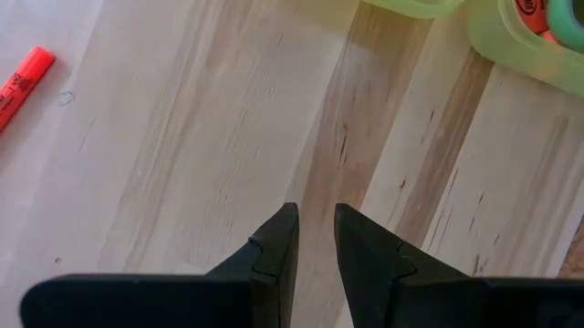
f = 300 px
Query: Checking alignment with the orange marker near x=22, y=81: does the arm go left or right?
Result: Should be left.
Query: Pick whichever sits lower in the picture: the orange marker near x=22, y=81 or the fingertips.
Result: In the picture, the fingertips appear lower than the orange marker near x=22, y=81.
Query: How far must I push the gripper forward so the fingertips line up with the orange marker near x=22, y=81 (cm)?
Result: About 6.7 cm along the axis.
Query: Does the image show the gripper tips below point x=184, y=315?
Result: No.
